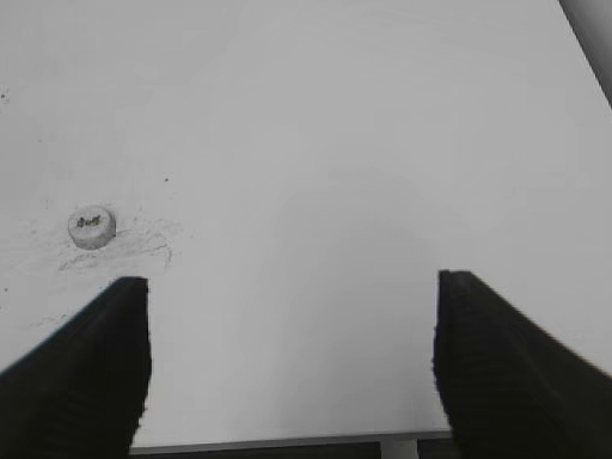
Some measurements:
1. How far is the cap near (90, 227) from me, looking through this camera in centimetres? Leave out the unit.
39.3
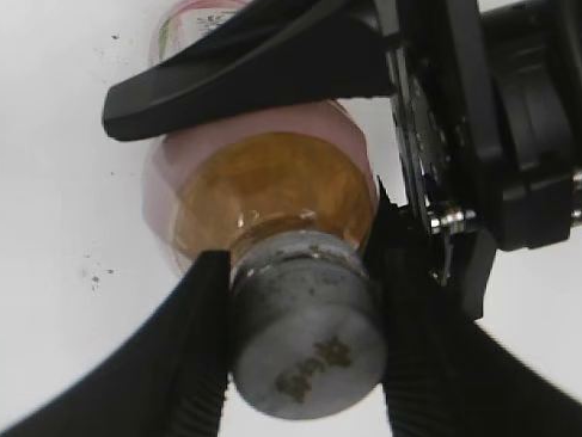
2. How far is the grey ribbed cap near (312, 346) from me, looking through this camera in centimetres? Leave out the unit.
10.0
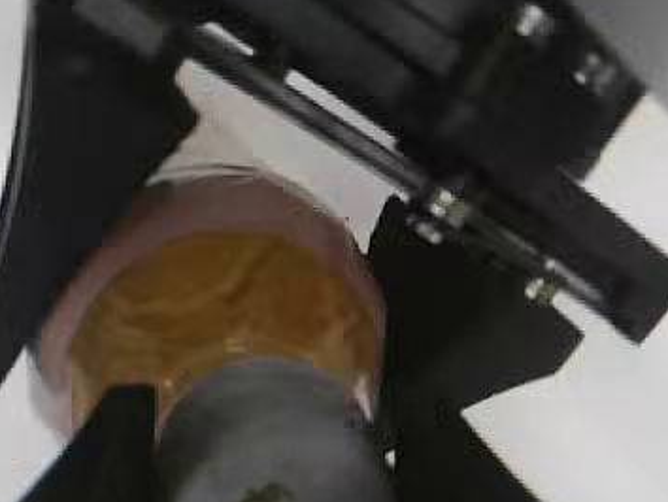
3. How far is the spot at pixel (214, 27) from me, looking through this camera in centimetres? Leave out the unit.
14.1
